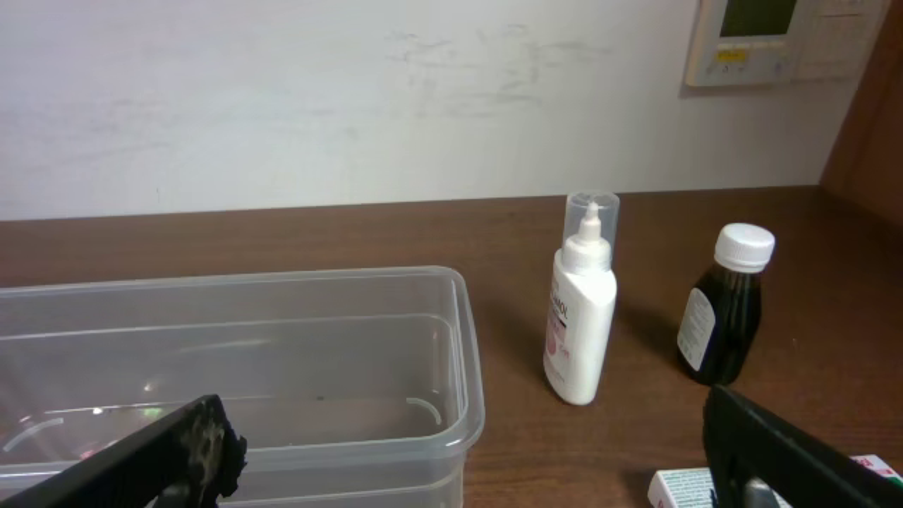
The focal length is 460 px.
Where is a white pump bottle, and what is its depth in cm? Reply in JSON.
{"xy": [582, 313], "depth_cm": 27.4}
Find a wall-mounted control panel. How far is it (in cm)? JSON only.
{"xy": [771, 40], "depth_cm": 53.6}
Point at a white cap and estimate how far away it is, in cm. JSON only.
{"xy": [744, 249], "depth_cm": 27.9}
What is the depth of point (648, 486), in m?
0.26
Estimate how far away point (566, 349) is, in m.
0.30
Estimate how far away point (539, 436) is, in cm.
29.3
